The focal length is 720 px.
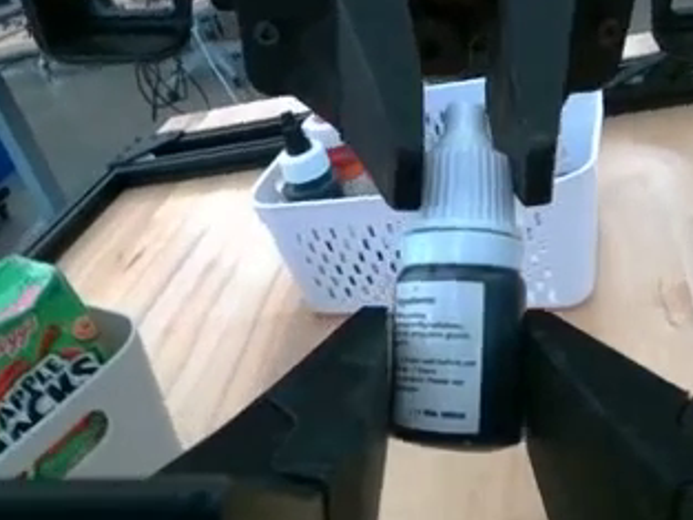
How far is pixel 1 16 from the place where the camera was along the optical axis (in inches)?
98.48

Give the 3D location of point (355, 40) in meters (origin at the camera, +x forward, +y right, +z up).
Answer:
(0.107, 0.001, 0.033)

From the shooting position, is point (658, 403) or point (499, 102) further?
point (499, 102)

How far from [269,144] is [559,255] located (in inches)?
14.66

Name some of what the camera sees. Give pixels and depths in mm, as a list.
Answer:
- small bottle (448,337): 96 mm

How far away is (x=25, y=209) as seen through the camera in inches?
128.51

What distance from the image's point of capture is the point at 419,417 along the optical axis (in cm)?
9.6

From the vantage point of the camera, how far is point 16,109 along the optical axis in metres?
2.898

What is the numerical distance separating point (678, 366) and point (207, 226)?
392 millimetres

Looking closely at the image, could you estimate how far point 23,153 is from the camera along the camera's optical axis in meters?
2.952

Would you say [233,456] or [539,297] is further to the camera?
[539,297]

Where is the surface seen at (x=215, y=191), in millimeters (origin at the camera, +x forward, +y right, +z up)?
(662, -118, 63)

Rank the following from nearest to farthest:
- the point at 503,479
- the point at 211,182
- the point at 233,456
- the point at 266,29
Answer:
the point at 233,456 → the point at 266,29 → the point at 503,479 → the point at 211,182

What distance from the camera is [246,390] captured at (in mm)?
415

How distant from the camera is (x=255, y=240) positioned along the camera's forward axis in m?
0.563

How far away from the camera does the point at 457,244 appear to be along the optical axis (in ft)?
0.322

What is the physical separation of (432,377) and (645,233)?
378 mm

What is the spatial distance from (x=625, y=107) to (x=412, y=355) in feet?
1.765
